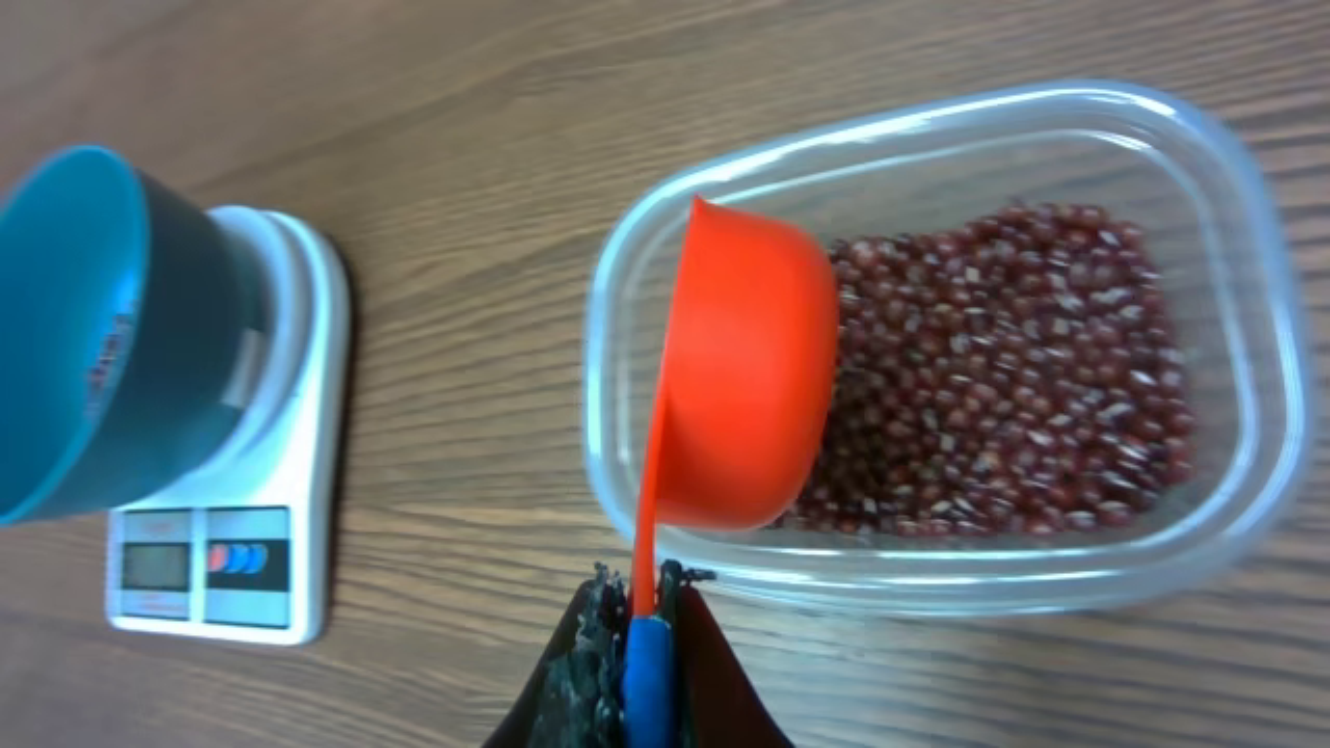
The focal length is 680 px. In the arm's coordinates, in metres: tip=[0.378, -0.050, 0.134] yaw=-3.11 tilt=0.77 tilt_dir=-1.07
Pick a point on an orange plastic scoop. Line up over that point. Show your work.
Orange plastic scoop: pixel (751, 335)
Going straight down, the gripper lands at: (782, 588)
Error right in the image ≈ 0.009 m, ignoring height (the point only appears left of the landing spot because of the viewpoint)
Error up in the image ≈ 0.046 m
Image right, in the arm's axes = (cos(yaw), sin(yaw)) = (cos(-3.11), sin(-3.11)) = (-1.000, -0.032)
Image up, in the arm's axes = (-sin(yaw), cos(yaw)) = (0.032, -1.000)
Move = error right × image right + error up × image up = 0.009 × (-1.000, -0.032) + 0.046 × (0.032, -1.000) = (-0.008, -0.046) m
Goal = tip + move = (0.378, -0.050) + (-0.008, -0.046) = (0.370, -0.096) m
Distance to move = √((-0.008)² + (-0.046)²) = 0.047 m
Lined up already (within 0.02 m)? 0.047 ≥ 0.02, so no
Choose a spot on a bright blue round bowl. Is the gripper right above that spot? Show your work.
Bright blue round bowl: pixel (80, 468)
Going straight down, the gripper lands at: (782, 588)
Error right in the image ≈ -0.259 m
Error up in the image ≈ 0.034 m
Image right, in the arm's axes = (cos(yaw), sin(yaw)) = (cos(-3.11), sin(-3.11)) = (-1.000, -0.032)
Image up, in the arm's axes = (-sin(yaw), cos(yaw)) = (0.032, -1.000)
Move = error right × image right + error up × image up = -0.259 × (-1.000, -0.032) + 0.034 × (0.032, -1.000) = (0.260, -0.026) m
Goal = tip + move = (0.378, -0.050) + (0.260, -0.026) = (0.638, -0.076) m
Distance to move = √(0.260² + (-0.026)²) = 0.261 m
Lined up (within 0.02 m)? 0.261 ≥ 0.02, so no
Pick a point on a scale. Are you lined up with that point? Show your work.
Scale: pixel (219, 543)
Going straight down, the gripper lands at: (782, 588)
Error right in the image ≈ -0.295 m
Error up in the image ≈ 0.007 m
Image right, in the arm's axes = (cos(yaw), sin(yaw)) = (cos(-3.11), sin(-3.11)) = (-1.000, -0.032)
Image up, in the arm's axes = (-sin(yaw), cos(yaw)) = (0.032, -1.000)
Move = error right × image right + error up × image up = -0.295 × (-1.000, -0.032) + 0.007 × (0.032, -1.000) = (0.295, 0.002) m
Goal = tip + move = (0.378, -0.050) + (0.295, 0.002) = (0.673, -0.048) m
Distance to move = √(0.295² + 0.002²) = 0.295 m
Lined up (within 0.02 m)? 0.295 ≥ 0.02, so no
